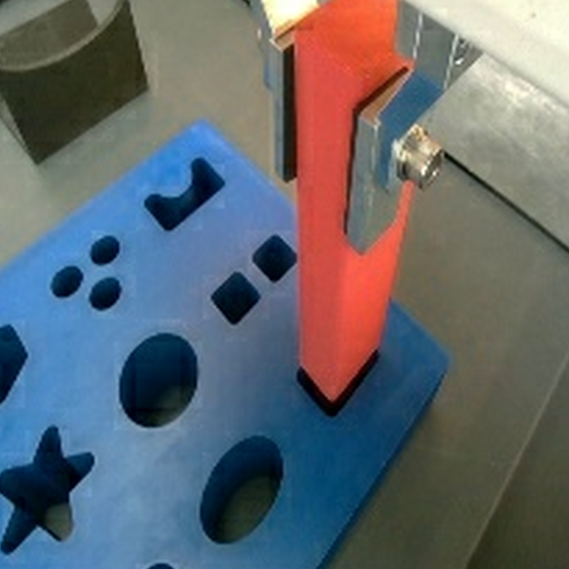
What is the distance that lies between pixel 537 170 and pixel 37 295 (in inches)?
14.73

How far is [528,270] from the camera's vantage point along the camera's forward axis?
33.1 centimetres

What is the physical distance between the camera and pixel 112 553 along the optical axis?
203mm

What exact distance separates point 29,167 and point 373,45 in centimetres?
37.1

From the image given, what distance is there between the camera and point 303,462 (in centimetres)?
21.9

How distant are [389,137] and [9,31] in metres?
0.449

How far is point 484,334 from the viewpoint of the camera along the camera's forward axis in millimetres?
306

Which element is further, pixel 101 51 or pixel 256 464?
pixel 101 51

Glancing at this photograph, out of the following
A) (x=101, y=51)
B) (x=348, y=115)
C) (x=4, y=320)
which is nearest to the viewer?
(x=348, y=115)

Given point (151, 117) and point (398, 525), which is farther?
point (151, 117)

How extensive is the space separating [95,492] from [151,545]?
35mm

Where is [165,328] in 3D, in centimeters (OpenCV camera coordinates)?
(-6.9, 1.9, 25.6)

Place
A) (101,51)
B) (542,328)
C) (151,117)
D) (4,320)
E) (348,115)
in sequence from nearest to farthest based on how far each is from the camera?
(348,115), (4,320), (542,328), (101,51), (151,117)

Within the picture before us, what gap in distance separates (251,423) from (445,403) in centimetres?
13.6

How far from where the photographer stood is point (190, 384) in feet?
0.934

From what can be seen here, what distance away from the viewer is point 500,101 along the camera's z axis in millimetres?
362

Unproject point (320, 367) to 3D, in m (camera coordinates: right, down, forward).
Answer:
(0.018, 0.032, 0.220)

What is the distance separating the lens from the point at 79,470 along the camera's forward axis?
23.3 cm

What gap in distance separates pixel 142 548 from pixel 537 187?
13.55 inches

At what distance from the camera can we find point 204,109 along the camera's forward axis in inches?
16.70

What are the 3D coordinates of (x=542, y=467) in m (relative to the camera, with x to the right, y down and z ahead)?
(0.147, 0.079, 0.240)

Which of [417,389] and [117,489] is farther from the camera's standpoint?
[417,389]

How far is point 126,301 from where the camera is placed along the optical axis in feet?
0.868
